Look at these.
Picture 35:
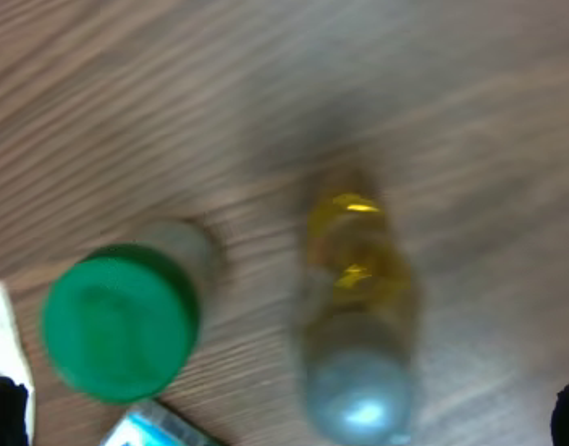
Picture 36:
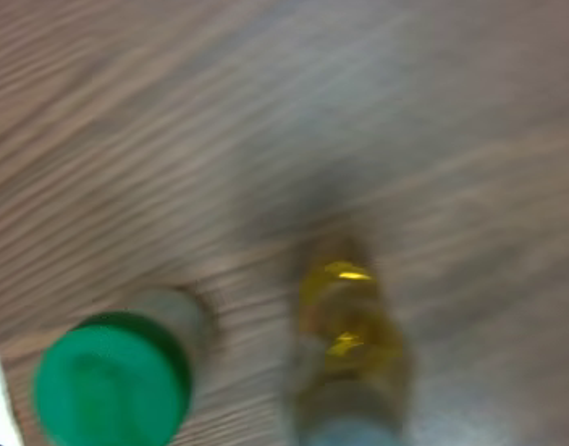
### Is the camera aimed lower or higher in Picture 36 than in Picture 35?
higher

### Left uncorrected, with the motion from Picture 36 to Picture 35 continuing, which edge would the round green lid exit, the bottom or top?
top

